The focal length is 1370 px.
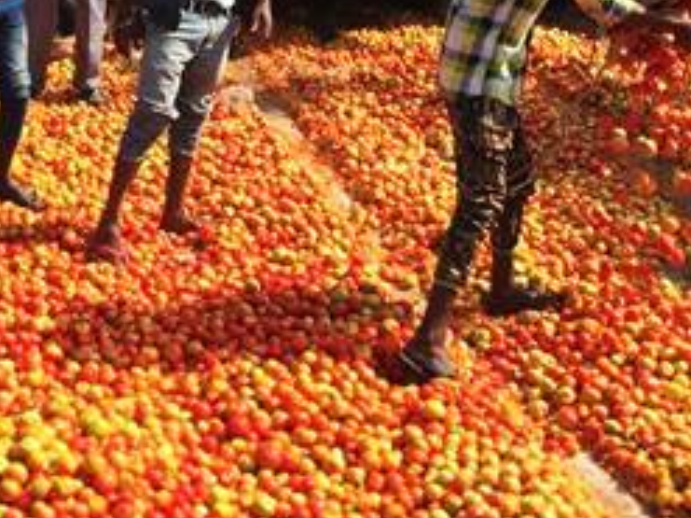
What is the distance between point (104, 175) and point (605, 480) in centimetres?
371

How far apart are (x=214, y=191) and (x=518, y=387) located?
246cm

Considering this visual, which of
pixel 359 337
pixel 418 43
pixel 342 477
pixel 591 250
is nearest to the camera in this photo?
pixel 342 477

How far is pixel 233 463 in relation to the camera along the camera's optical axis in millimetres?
5189

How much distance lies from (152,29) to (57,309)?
1.37m

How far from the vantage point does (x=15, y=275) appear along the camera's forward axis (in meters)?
6.48

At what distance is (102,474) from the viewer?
15.6ft

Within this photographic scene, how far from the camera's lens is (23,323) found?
19.7ft

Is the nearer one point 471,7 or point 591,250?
point 471,7

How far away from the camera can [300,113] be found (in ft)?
31.1

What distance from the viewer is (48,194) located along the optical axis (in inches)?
297

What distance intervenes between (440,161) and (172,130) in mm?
2349

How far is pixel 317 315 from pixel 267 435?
110cm

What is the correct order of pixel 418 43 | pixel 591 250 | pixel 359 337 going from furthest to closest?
pixel 418 43 > pixel 591 250 > pixel 359 337

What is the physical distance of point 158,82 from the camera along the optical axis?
6346 mm

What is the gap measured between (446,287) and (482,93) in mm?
812

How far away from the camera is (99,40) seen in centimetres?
906

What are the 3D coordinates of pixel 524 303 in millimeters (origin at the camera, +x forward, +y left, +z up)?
(6564, -843, -207)

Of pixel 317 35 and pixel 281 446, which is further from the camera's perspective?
pixel 317 35

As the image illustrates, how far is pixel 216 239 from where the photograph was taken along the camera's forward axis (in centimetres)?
707

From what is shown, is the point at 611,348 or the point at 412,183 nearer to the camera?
the point at 611,348

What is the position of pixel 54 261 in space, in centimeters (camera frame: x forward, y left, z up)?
(666, 142, -1)

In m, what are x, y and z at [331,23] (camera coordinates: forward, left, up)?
(11.55, 0.12, 1.99)
